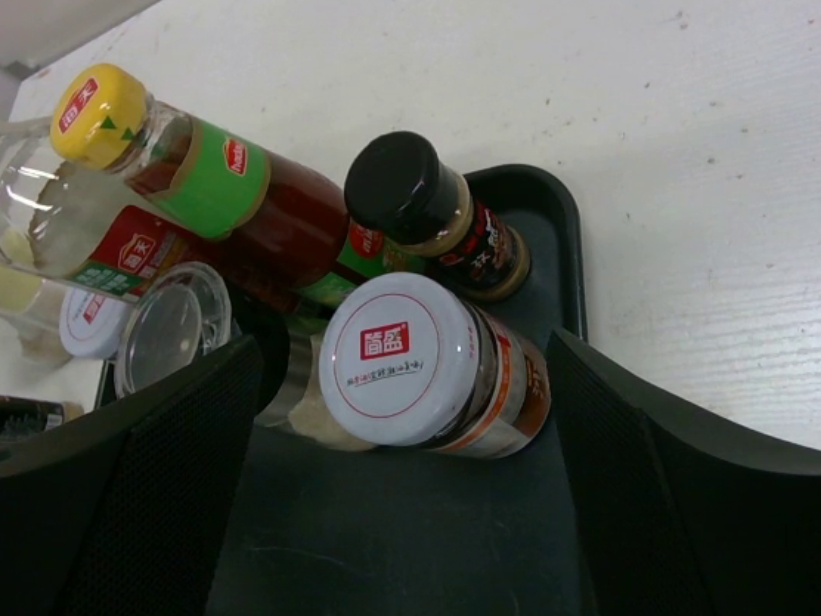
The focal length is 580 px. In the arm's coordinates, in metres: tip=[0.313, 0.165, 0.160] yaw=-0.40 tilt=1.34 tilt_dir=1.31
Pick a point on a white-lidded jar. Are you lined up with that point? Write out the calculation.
White-lidded jar: at (421, 368)
Spot straight below the gripper: (575, 425)
Offset right in the picture ≈ -0.021 m
Offset up in the picture ≈ 0.007 m
Picture right, in the arm's axes = (cos(yaw), sin(yaw)) = (cos(-0.40), sin(-0.40)) = (0.921, -0.389)
Picture up, in the arm's axes = (-sin(yaw), cos(yaw)) = (0.389, 0.921)
Move = offset right * picture right + offset up * picture up = -0.021 * (0.921, -0.389) + 0.007 * (0.389, 0.921) = (-0.017, 0.015) m
New position = tip + move = (0.313, 0.165) + (-0.017, 0.015) = (0.296, 0.180) m
Distance to move = sqrt((-0.017)^2 + 0.015^2) = 0.023 m
Lined up (within 0.02 m)? 0.023 >= 0.02, so no
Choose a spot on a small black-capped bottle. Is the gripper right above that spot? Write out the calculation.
Small black-capped bottle: at (400, 194)
Spot straight below the gripper: (575, 425)
Offset right in the picture ≈ -0.022 m
Offset up in the picture ≈ 0.070 m
Picture right, in the arm's axes = (cos(yaw), sin(yaw)) = (cos(-0.40), sin(-0.40)) = (0.921, -0.389)
Picture up, in the arm's axes = (-sin(yaw), cos(yaw)) = (0.389, 0.921)
Move = offset right * picture right + offset up * picture up = -0.022 * (0.921, -0.389) + 0.070 * (0.389, 0.921) = (0.007, 0.073) m
New position = tip + move = (0.313, 0.165) + (0.007, 0.073) = (0.320, 0.238) m
Distance to move = sqrt(0.007^2 + 0.073^2) = 0.073 m
Lined up (within 0.02 m)? 0.073 >= 0.02, so no
